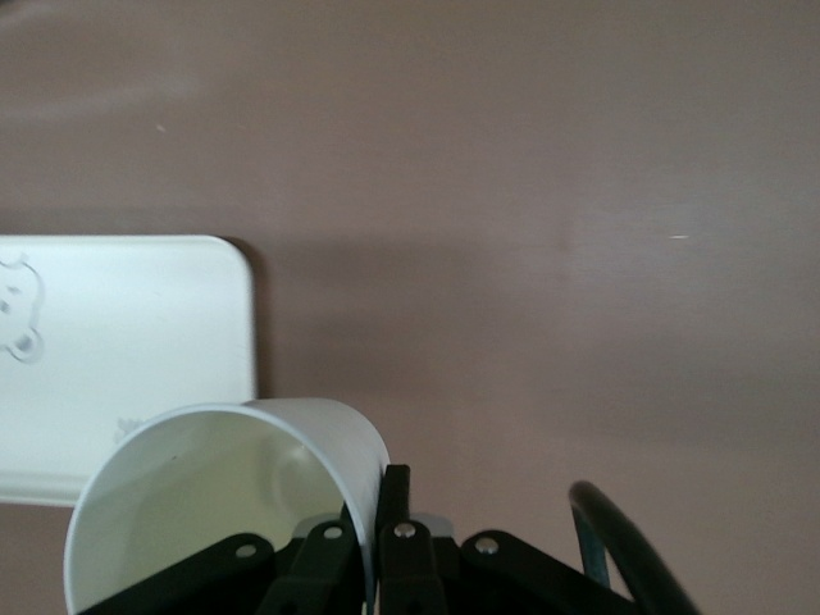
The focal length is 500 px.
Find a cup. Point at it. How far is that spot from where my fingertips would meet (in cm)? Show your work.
Where the fingertips would meet: pixel (380, 490), depth ≈ 16.4 cm
Cup: pixel (206, 473), depth ≈ 17.4 cm
Forward = object depth - fingertip depth = 17.4 - 16.4 = 1.0 cm
Right of the fingertips ≈ -6.2 cm
Down from the fingertips ≈ -0.2 cm
Straight-line distance = sqrt(forward^2 + right^2 + down^2) = sqrt(1.0^2 + (-6.2)^2 + (-0.2)^2) = 6.3 cm
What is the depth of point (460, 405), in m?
0.366
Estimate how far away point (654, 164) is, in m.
0.330
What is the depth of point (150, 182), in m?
0.376
